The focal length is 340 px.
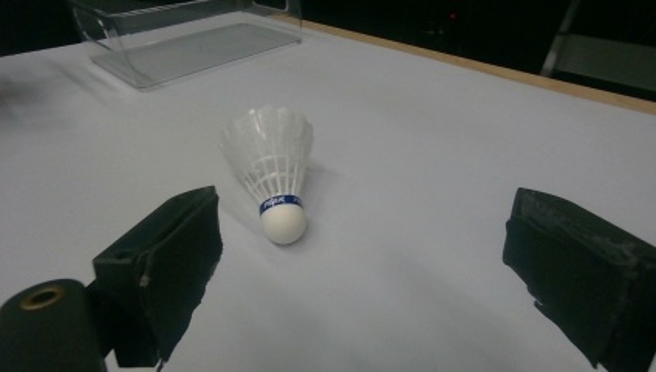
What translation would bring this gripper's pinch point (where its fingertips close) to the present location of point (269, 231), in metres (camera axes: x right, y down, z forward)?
(-0.041, 0.019, 0.077)

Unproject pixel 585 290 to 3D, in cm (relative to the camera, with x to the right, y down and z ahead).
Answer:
(5.0, 2.0, 6.5)

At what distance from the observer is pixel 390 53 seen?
1.535 ft

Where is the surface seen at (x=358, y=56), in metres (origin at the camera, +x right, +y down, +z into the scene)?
(0.042, -0.175, 0.456)

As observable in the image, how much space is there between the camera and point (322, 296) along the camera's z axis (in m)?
0.172

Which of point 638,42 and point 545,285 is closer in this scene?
point 545,285

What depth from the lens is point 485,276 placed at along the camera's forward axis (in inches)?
7.15

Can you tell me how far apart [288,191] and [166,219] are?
12.7 centimetres

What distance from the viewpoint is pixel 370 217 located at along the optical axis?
8.53 inches

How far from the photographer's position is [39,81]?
0.390 meters

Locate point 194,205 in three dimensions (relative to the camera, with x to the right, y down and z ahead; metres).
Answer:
(-0.031, 0.005, 0.079)

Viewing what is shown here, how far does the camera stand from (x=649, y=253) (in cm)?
5.8

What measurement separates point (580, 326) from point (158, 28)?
409mm

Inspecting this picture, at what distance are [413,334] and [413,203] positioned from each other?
9.2cm

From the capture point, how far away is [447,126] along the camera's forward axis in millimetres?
309

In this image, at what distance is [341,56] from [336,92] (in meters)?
0.115

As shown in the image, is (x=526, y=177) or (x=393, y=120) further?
(x=393, y=120)

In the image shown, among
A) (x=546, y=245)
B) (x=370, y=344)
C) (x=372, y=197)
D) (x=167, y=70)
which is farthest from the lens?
(x=167, y=70)

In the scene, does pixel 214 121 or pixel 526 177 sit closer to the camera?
pixel 526 177

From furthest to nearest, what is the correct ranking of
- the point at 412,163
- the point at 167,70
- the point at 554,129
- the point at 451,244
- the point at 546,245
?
the point at 167,70, the point at 554,129, the point at 412,163, the point at 451,244, the point at 546,245

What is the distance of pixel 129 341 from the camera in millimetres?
63

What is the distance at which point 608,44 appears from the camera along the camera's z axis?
115.0cm

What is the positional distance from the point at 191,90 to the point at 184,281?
34.2 cm

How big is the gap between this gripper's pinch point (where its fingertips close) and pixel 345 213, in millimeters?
108

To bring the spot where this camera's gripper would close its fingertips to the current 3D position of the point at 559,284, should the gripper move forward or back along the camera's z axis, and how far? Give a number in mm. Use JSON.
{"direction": "back", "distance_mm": 41}

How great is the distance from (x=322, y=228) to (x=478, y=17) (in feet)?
5.204

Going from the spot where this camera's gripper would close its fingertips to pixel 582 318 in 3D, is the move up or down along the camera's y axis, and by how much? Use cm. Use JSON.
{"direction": "down", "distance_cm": 2.0}
